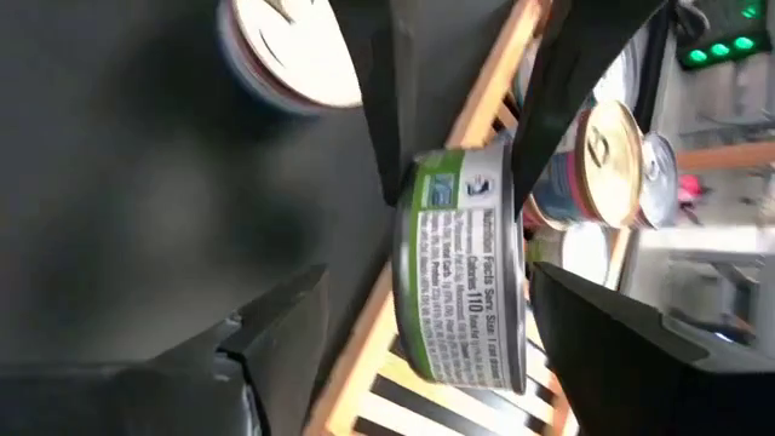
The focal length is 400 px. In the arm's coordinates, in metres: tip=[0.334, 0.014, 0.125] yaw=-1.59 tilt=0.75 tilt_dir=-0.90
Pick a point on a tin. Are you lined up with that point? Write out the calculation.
Tin: pixel (458, 246)
Where the gripper would land if it went straight down: (423, 283)
Gap right in the image ≈ 0.005 m
Gap up in the image ≈ 0.010 m
Image right, in the arm's axes = (cos(yaw), sin(yaw)) = (cos(-1.59), sin(-1.59)) = (-0.019, -1.000)
Image up, in the arm's axes = (-sin(yaw), cos(yaw)) = (1.000, -0.019)
Move = gap right × image right + gap up × image up = 0.005 × (-0.019, -1.000) + 0.010 × (1.000, -0.019) = (0.010, -0.005) m
Goal = tip + move = (0.334, 0.014) + (0.010, -0.005) = (0.344, 0.009) m
Distance to move = √(0.010² + (-0.005)²) = 0.011 m
Lined up (within 0.02 m)? 0.011 < 0.02, so yes
